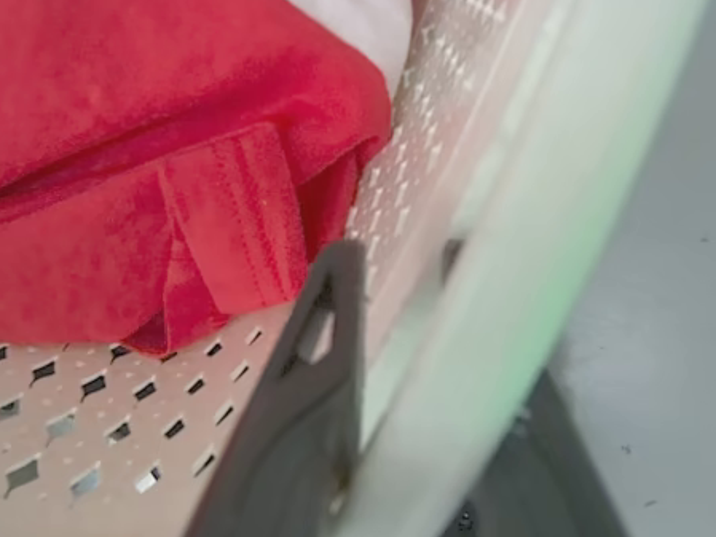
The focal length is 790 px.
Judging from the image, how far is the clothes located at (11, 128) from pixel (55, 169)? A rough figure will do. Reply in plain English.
It comes to 2 centimeters.
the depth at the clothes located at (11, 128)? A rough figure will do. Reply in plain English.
The depth is 18 centimeters.
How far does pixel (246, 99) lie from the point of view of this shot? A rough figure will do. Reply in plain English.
Roughly 20 centimeters from the viewpoint.
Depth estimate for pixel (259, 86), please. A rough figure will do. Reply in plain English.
Roughly 19 centimeters.
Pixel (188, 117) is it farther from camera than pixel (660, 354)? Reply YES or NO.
NO
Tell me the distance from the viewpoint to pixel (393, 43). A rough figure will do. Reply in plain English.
Close to 20 centimeters.
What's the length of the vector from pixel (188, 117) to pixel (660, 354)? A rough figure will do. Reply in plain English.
Approximately 31 centimeters.
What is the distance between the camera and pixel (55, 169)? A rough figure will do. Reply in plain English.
The camera is 19 centimeters from pixel (55, 169).
